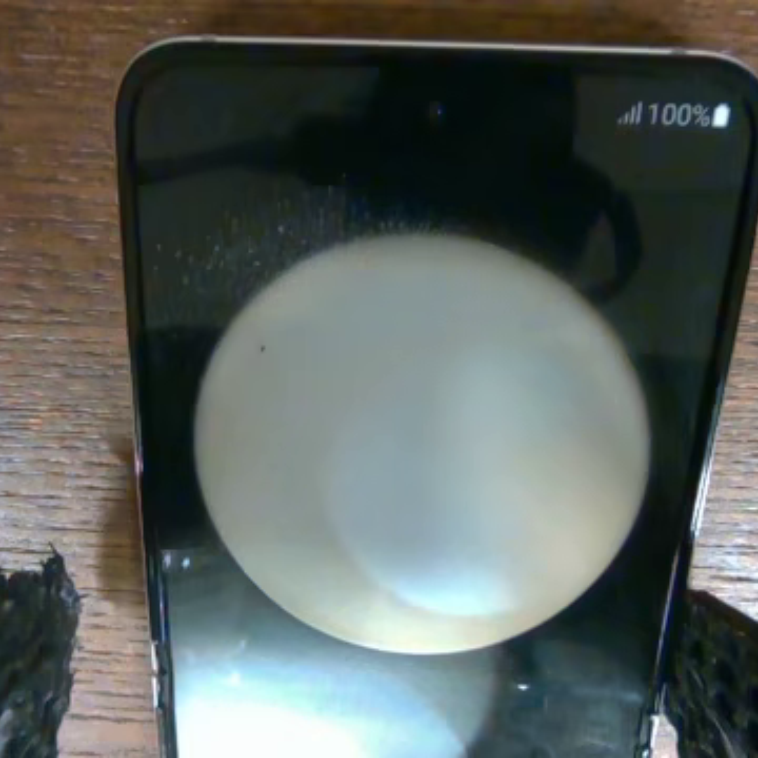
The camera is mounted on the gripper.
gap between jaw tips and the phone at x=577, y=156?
Close to 66 mm.
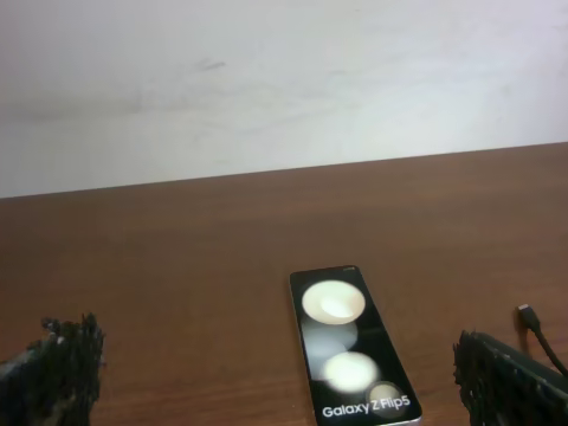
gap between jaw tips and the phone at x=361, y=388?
Close to 206 mm.
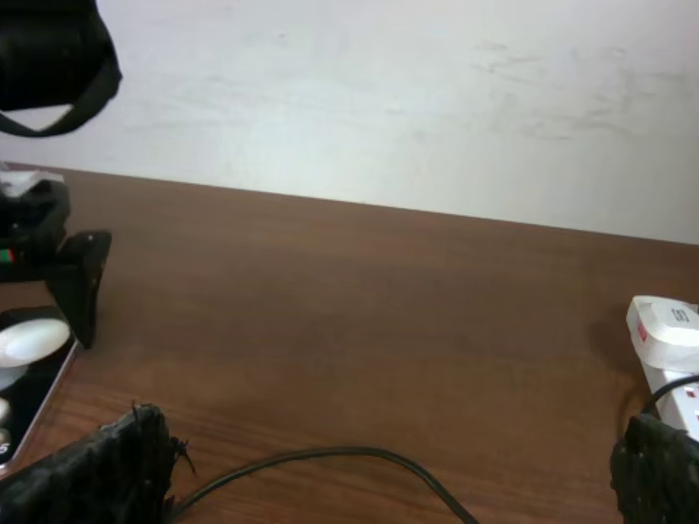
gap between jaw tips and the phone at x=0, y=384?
Close to 364 mm.
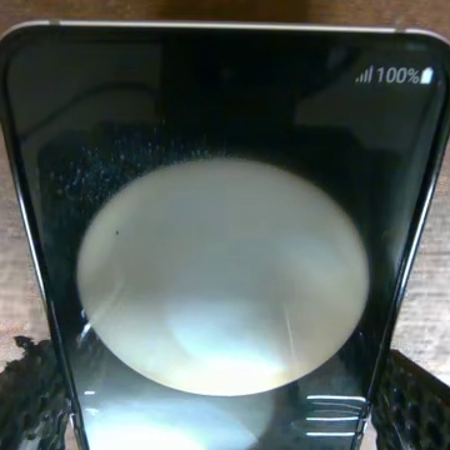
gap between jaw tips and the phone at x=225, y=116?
Close to 59 mm.
